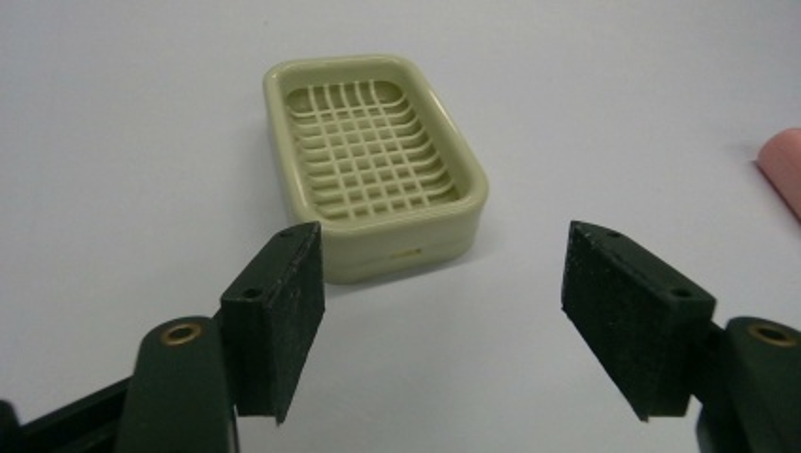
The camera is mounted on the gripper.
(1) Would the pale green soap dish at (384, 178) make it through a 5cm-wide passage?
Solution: no
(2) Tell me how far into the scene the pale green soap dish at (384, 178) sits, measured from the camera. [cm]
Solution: 19.9cm
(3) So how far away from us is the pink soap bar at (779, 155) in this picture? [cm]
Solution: 24.1cm
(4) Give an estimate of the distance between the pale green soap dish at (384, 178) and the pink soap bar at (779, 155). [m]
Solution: 0.237m
